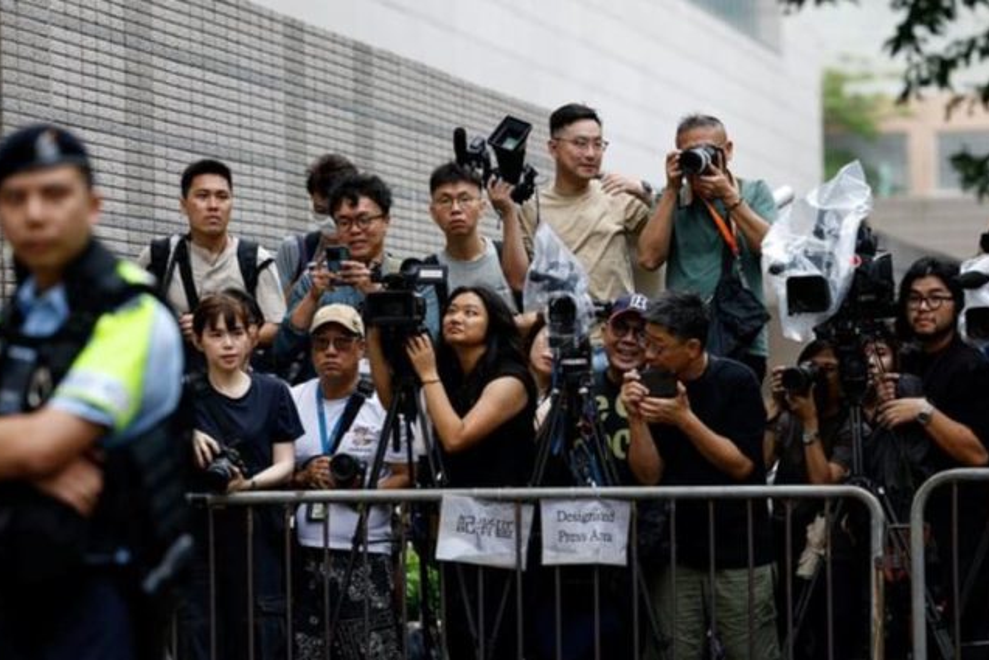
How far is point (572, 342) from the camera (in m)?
10.570
